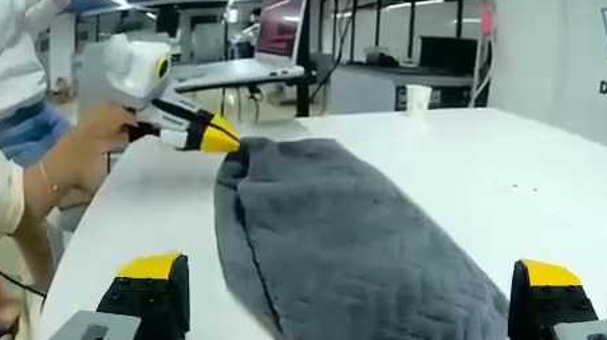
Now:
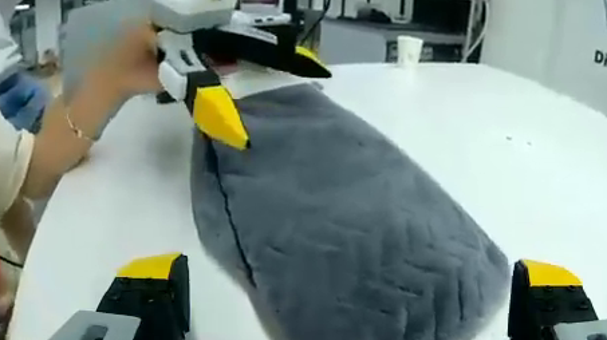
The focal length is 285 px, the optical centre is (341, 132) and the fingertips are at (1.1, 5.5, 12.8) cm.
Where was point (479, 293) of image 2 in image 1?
out of view
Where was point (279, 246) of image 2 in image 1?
[305, 298]
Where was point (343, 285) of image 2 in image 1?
[362, 333]
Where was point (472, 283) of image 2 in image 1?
[477, 331]
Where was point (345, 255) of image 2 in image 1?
[366, 307]
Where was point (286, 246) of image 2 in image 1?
[311, 298]
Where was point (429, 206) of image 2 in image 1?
[442, 261]
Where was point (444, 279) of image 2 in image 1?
[451, 327]
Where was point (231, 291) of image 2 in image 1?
[259, 334]
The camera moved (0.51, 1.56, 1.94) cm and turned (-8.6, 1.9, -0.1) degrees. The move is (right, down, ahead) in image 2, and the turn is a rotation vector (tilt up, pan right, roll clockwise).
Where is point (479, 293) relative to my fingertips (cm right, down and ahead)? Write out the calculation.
Match in image 1: out of view, so can't triangulate
Depth by eye ~ 14.2 cm
Right of the camera ~ 8.6 cm
Down from the camera ~ 10.1 cm
From the fingertips = (right, down, depth) - fingertips = (8.6, 10.1, 14.2) - (1.1, 5.5, 12.8) = (7.5, 4.6, 1.4) cm
Would closing now pinch that exact spot? no
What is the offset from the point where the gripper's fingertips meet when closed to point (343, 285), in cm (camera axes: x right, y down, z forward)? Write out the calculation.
Match in image 1: (362, 333)
Lens distortion: too large to triangulate
Depth by eye ~ 14.2 cm
Right of the camera ~ 0.1 cm
Down from the camera ~ 8.5 cm
From the fingertips = (right, down, depth) - fingertips = (0.1, 8.5, 14.2) - (1.1, 5.5, 12.8) = (-1.0, 3.0, 1.4) cm
Would closing now pinch that exact spot? no
